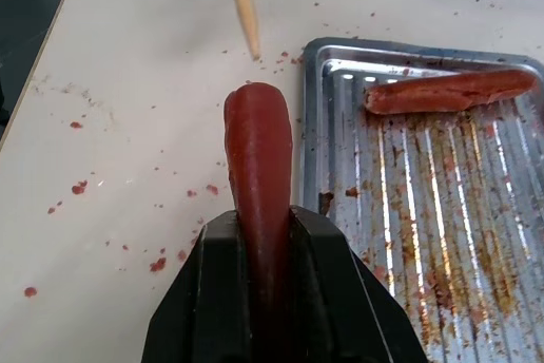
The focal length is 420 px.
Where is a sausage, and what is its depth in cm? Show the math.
Pixel: (457, 92)
Opposite edges: (448, 76), (452, 111)
Apparent span = √((452 - 448)² + (111 - 76)²) = 35 px
Actual span ≈ 1.7 cm
Depth = focal length · actual span / apparent span = 420 · 1.7 / 35 = 20.4 cm
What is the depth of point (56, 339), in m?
0.154
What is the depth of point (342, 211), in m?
0.186
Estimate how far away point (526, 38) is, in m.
0.261
